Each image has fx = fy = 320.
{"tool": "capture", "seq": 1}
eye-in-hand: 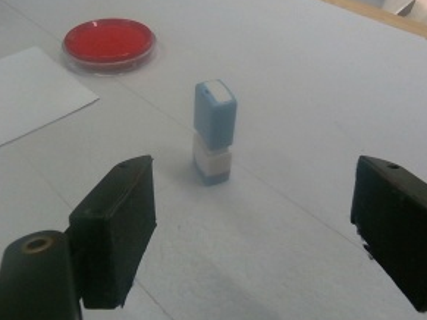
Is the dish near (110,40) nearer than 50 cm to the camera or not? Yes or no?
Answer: yes
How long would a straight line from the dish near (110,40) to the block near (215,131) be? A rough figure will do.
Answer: 18 cm
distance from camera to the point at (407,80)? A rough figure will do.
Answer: 29 cm
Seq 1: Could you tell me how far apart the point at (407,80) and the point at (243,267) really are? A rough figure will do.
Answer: 24 cm
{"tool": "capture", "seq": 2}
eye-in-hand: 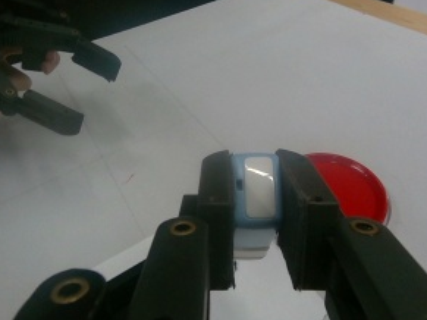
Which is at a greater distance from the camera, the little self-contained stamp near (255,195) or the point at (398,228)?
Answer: the point at (398,228)
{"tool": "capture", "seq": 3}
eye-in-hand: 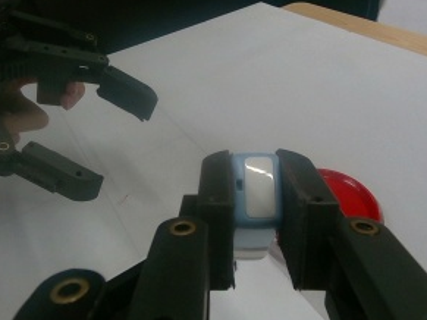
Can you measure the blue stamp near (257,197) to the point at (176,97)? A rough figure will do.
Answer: 30 cm
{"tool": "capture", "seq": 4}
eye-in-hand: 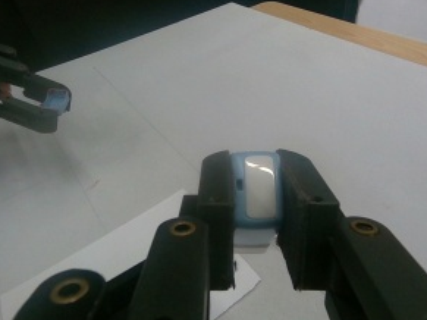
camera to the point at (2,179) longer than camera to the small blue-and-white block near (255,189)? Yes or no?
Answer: yes
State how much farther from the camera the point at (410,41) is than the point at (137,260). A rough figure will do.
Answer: 22 cm
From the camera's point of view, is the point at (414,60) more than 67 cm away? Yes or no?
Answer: no
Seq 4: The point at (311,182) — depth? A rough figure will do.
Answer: 8 cm
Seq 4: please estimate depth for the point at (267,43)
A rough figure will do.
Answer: 46 cm
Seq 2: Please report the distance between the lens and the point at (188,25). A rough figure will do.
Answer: 46 cm
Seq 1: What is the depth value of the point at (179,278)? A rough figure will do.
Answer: 16 cm
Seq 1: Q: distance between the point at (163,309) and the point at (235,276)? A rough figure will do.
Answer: 4 cm
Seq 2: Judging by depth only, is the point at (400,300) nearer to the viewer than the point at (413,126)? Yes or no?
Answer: yes
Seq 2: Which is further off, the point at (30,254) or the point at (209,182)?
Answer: the point at (30,254)
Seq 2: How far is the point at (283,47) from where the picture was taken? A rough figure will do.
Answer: 38 cm
